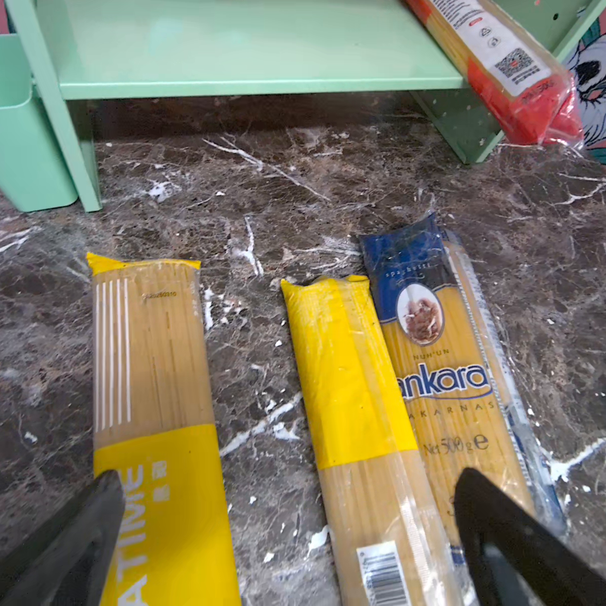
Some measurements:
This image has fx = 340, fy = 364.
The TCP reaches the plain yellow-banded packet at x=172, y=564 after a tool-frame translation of 0.063 m left, 0.129 m down and 0.048 m forward.
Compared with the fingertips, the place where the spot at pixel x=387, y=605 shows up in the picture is lower.
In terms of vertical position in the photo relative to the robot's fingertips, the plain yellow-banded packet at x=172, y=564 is further down.
